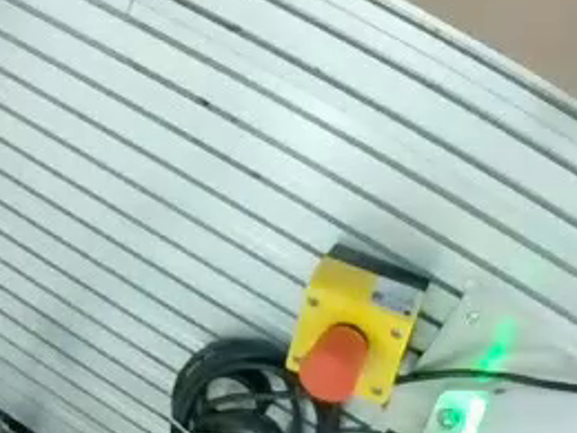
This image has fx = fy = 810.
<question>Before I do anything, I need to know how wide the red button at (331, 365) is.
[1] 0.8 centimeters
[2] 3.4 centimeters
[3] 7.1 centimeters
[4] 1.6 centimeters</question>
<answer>2</answer>
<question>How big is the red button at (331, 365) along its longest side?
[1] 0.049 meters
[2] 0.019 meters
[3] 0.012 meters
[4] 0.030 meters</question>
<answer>1</answer>
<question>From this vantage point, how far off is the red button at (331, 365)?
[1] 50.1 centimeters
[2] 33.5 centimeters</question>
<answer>1</answer>
